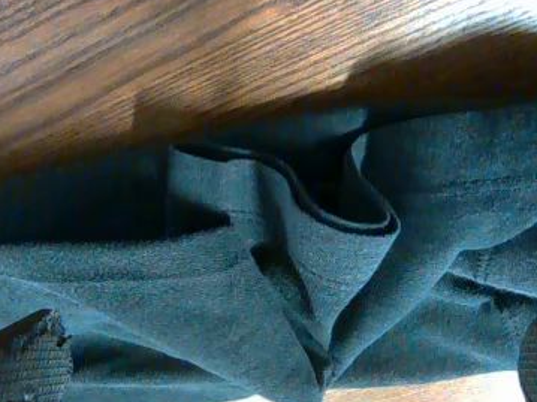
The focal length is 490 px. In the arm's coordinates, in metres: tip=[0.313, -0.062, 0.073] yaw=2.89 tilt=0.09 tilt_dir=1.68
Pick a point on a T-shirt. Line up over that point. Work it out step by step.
T-shirt: pixel (287, 290)
Going straight down, the gripper lands at: (289, 173)
Gap right in the image ~ -0.002 m
Gap up in the image ~ -0.046 m
Image right, in the arm's axes = (cos(yaw), sin(yaw)) = (cos(2.89), sin(2.89)) = (-0.969, 0.249)
Image up, in the arm's axes = (-sin(yaw), cos(yaw)) = (-0.249, -0.969)
Move = gap right * image right + gap up * image up = -0.002 * (-0.969, 0.249) + (-0.046) * (-0.249, -0.969) = (0.013, 0.044) m
Target = tip + move = (0.313, -0.062) + (0.013, 0.044) = (0.326, -0.018) m
Distance to move = sqrt(0.013**2 + 0.044**2) = 0.046 m
Lined up before the move (within 0.02 m)? 0.046 >= 0.02, so no
